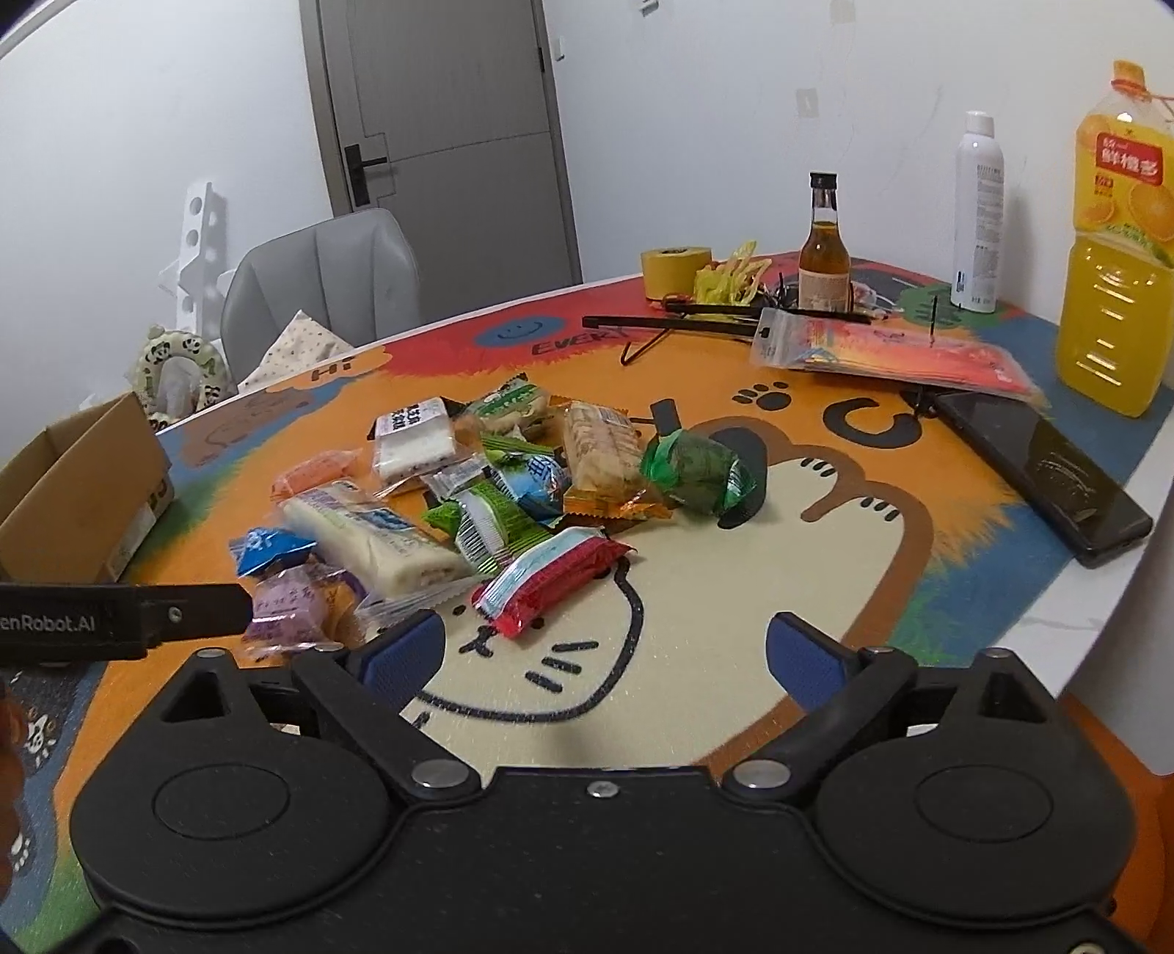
Planning a pinch grasp on the red packet: how wide is it?
About 1.0 in.
Estimate the actual length of the red packet.
About 2.5 in.
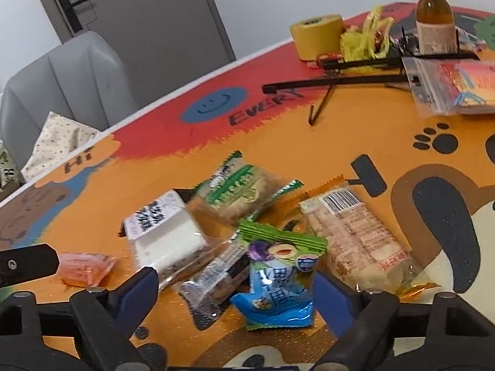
Planning a pinch grasp on the white cake pack at (x=167, y=235): how wide is it?
About 2.0 in.
